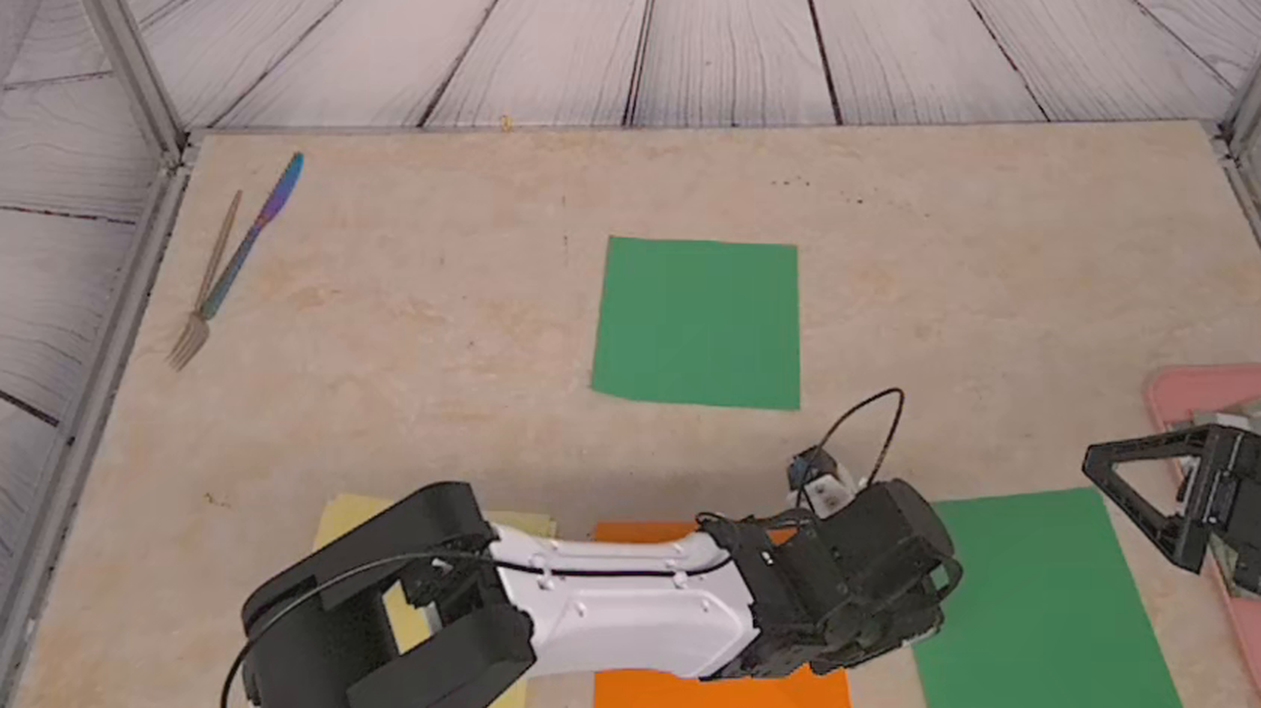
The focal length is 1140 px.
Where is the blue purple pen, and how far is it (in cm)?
(289, 176), 121.0 cm
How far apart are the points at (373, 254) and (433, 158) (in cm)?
14.6
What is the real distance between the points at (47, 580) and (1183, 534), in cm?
86.4
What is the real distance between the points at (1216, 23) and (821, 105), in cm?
41.0
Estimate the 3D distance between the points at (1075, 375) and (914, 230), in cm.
21.2
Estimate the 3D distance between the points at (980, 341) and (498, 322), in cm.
45.3
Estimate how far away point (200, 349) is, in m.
1.058
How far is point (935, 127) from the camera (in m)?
1.256
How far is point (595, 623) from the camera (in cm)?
52.6
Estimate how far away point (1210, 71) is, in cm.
121.7
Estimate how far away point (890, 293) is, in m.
1.095
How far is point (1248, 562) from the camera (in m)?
0.489
